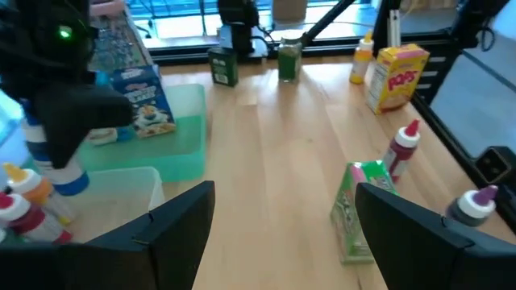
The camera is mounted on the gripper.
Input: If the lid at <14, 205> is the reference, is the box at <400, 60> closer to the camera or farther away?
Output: farther
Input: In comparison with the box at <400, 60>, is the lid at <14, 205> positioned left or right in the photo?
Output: left
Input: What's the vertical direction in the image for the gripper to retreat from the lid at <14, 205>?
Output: up
